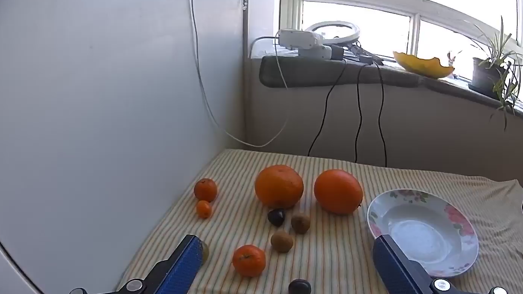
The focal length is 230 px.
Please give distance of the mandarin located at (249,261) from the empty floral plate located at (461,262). 27.1 cm
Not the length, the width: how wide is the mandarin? 3.9 cm
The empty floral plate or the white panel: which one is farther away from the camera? the empty floral plate
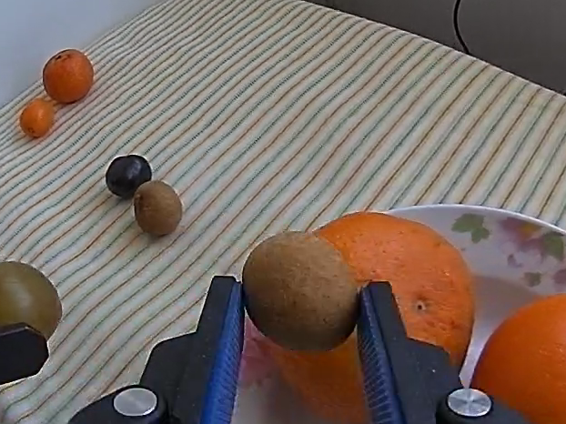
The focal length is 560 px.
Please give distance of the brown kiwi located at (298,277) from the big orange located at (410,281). 6.4 cm
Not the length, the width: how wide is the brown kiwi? 2.5 cm
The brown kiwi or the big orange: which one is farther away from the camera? the big orange
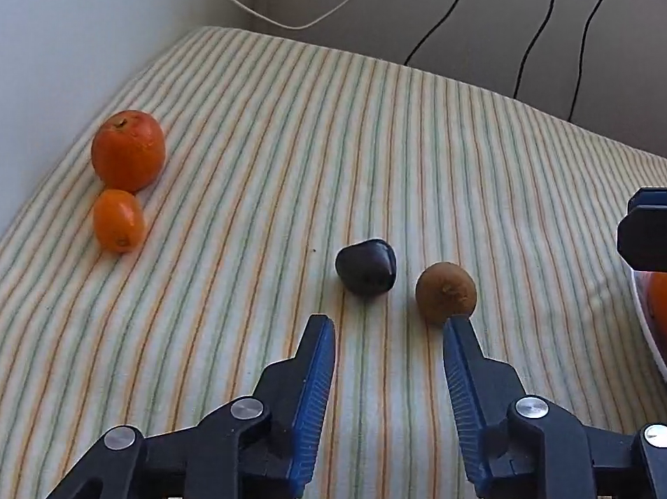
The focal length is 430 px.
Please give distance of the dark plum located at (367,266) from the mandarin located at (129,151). 12.0 cm
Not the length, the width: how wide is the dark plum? 2.4 cm
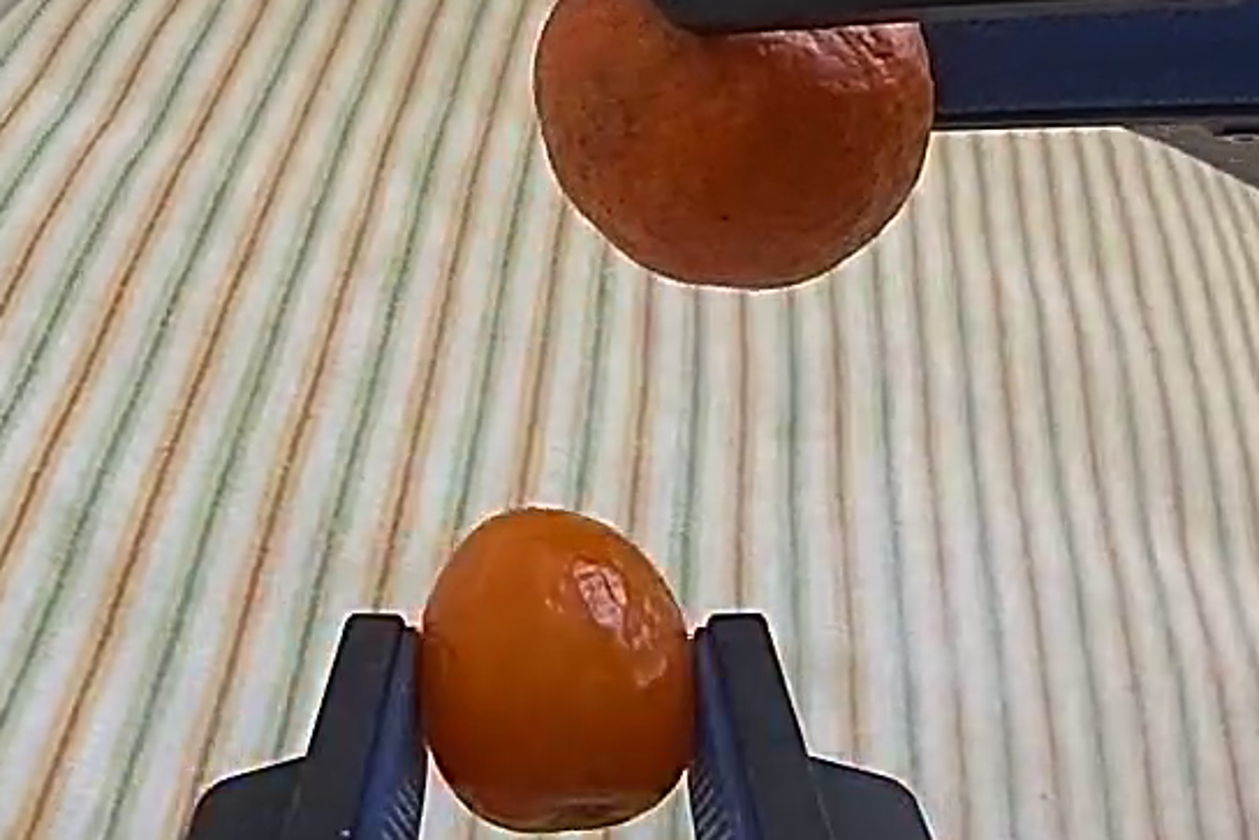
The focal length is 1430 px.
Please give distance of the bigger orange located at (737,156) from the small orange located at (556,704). 5.8 cm
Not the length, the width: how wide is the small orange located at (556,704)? 2.3 cm
